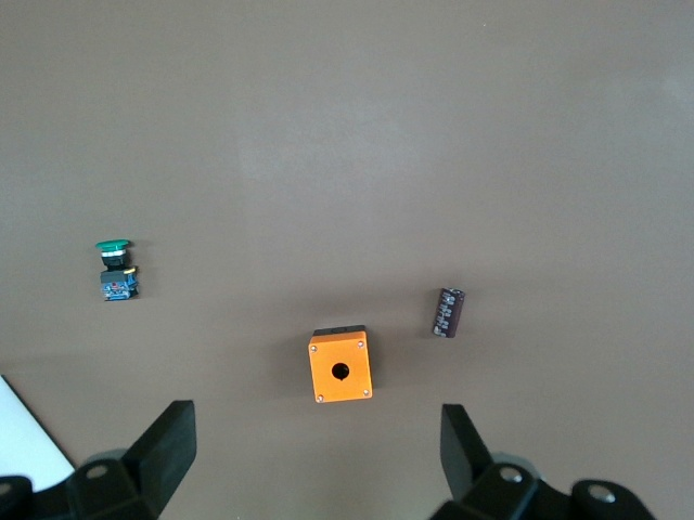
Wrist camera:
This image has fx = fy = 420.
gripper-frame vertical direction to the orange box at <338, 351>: down
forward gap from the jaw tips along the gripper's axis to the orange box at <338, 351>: 0.349 m
